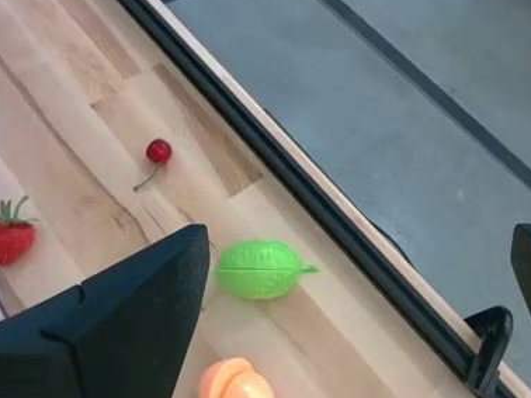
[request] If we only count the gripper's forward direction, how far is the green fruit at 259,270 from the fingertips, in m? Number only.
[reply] 0.213
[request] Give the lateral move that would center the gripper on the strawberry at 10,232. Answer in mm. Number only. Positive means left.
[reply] +254
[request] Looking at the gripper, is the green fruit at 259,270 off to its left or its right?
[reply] left
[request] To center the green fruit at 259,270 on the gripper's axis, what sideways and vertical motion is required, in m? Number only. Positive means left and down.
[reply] [+0.067, +0.148]
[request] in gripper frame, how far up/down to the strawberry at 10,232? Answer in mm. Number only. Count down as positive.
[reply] +113
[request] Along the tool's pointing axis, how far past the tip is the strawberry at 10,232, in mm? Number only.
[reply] 209
